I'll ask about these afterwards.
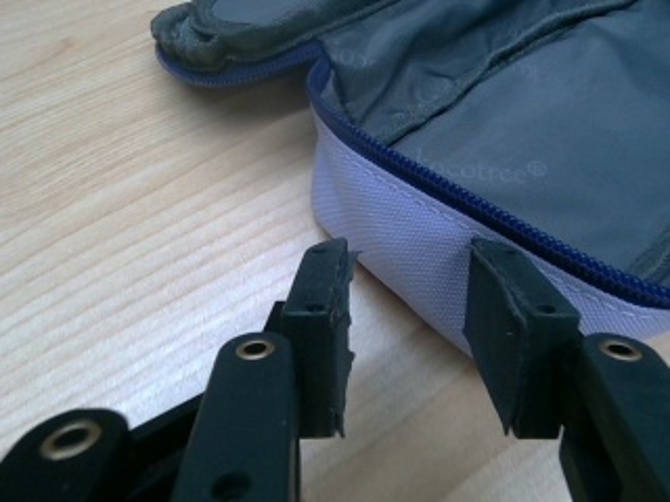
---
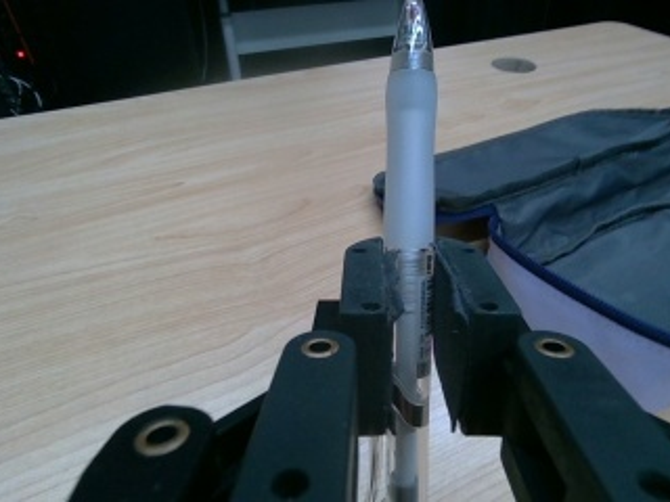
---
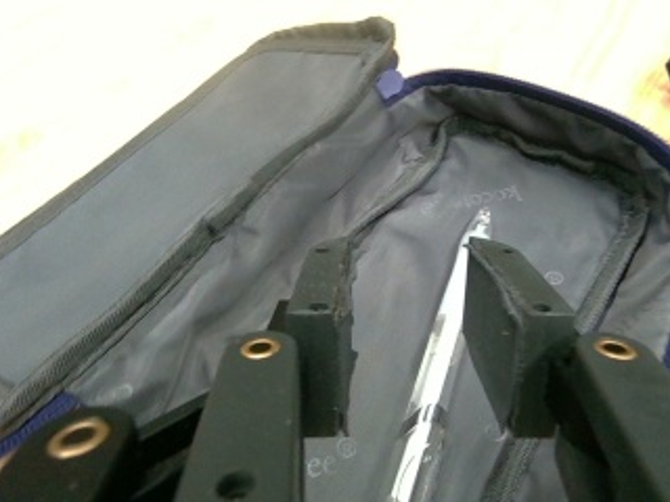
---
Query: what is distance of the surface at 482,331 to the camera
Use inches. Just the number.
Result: 4
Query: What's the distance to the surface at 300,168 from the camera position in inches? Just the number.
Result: 7
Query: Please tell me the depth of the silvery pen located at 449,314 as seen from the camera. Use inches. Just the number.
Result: 7
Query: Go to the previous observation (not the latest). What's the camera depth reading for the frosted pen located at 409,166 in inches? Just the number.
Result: 4
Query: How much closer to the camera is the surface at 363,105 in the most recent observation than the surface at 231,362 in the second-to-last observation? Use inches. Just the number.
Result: 1
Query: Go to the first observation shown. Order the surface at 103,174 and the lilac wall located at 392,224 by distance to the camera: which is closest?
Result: lilac wall located at 392,224
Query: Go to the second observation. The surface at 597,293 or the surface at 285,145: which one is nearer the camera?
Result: surface at 597,293
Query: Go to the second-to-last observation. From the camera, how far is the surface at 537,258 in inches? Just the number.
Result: 10
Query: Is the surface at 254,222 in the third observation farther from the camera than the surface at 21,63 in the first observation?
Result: no
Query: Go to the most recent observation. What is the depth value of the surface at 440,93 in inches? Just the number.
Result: 8
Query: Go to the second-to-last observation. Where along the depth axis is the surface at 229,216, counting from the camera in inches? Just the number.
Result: 12
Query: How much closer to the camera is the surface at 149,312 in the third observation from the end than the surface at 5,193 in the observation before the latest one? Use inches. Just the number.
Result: 7
